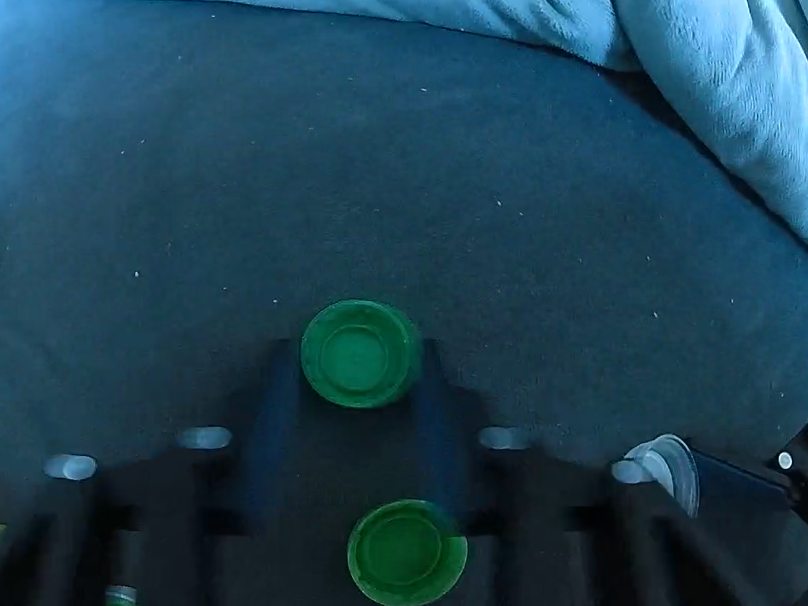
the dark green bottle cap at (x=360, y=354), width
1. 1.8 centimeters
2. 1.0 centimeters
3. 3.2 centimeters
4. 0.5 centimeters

3

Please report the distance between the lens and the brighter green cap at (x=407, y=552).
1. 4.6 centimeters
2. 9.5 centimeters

2

